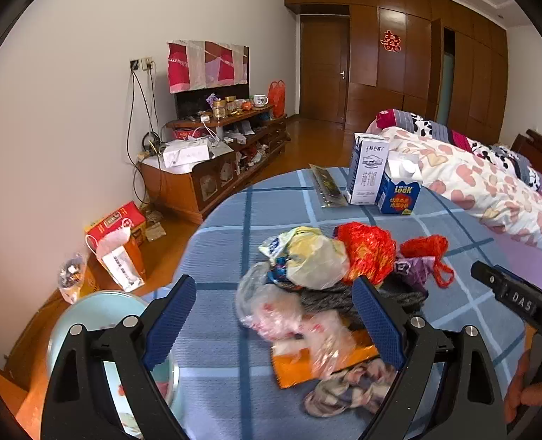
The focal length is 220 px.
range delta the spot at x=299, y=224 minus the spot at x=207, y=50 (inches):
-31
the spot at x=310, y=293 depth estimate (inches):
7
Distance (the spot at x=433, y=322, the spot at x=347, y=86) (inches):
137
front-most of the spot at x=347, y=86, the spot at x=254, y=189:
spot at x=254, y=189
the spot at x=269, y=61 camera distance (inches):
92
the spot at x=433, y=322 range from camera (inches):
7
